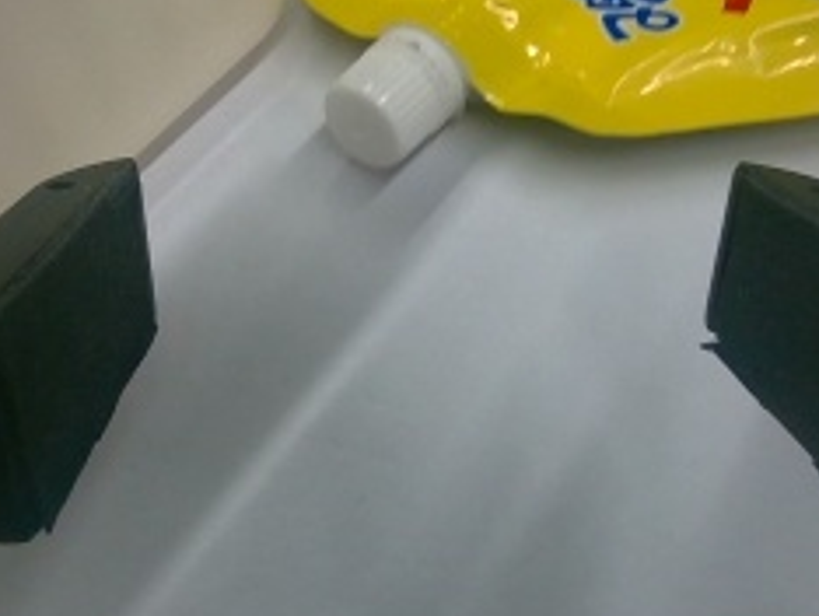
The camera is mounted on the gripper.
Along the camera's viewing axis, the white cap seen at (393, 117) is 0.140 m out.
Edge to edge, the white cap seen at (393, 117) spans 0.028 m.
